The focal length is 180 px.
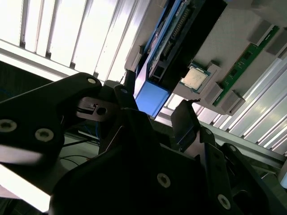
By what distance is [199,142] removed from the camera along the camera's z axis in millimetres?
105

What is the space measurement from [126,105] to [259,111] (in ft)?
1.061

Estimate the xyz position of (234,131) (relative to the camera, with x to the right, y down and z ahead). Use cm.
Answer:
(18.6, 5.1, 35.6)

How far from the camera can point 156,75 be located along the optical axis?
0.133 m

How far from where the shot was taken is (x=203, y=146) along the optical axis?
97 millimetres

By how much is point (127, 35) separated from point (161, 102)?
164mm

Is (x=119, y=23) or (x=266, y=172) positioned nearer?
(x=119, y=23)

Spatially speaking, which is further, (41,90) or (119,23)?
(119,23)

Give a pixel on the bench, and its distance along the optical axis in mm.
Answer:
[67, 36], 266 mm

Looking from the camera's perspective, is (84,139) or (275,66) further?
(84,139)

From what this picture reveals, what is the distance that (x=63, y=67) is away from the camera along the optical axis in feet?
0.959

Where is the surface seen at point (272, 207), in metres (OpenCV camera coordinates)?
(0.059, 0.046, 0.081)

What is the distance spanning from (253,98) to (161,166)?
12.40 inches

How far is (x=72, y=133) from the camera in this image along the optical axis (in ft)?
3.968

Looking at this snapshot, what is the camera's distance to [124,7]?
243mm

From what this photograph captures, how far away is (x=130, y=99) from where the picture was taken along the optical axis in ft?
0.355

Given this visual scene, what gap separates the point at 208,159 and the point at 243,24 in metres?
0.239

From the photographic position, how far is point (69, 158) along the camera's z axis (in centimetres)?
139.4
